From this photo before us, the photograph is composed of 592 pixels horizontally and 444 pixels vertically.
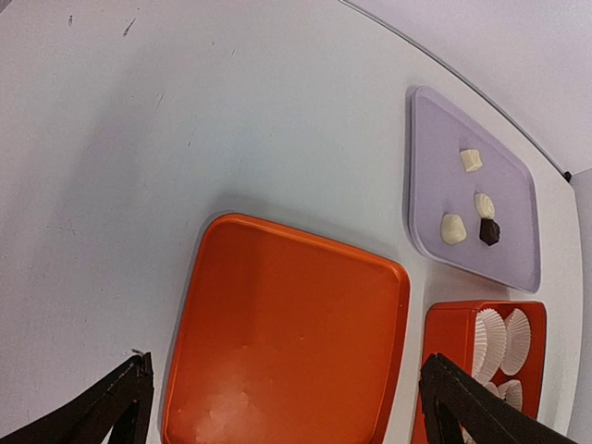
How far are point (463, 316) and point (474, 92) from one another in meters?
0.39

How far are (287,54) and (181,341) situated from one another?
27.6 cm

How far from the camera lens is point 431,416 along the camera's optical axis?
8.1 centimetres

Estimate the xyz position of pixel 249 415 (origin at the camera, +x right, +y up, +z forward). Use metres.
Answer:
(-0.027, -0.144, 0.196)

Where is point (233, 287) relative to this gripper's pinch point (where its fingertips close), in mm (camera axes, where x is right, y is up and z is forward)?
(-37, 3, 123)

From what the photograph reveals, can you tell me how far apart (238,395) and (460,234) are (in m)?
0.26

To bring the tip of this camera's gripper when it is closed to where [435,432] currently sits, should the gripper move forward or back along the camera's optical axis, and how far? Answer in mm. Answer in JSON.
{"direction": "back", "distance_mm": 17}

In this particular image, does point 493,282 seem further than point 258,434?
Yes

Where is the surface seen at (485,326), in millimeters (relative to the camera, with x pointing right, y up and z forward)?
(217, -120, 285)

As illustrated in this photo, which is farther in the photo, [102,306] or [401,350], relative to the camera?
[401,350]

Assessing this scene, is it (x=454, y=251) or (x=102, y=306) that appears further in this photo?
(x=454, y=251)

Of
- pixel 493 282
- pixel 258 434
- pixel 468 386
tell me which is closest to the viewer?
pixel 468 386

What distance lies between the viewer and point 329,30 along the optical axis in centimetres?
32.6

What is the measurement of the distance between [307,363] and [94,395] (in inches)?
7.23

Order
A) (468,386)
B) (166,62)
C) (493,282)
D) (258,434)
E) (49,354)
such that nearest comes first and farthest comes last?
(468,386), (49,354), (258,434), (166,62), (493,282)

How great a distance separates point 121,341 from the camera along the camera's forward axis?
7.03 inches

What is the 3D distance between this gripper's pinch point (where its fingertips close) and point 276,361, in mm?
132

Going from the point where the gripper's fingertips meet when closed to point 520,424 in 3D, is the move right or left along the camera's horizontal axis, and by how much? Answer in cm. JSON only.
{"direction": "right", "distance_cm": 5.4}

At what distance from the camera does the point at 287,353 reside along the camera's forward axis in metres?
0.22

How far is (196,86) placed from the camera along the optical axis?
9.57 inches

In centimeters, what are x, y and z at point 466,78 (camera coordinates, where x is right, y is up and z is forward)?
(32.1, 24.8, 46.4)

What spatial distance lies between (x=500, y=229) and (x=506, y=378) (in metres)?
0.20

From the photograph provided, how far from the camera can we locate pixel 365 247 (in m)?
0.27

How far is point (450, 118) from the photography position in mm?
372

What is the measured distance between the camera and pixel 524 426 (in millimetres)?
46

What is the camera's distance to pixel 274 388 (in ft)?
0.68

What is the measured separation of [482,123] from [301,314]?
414 millimetres
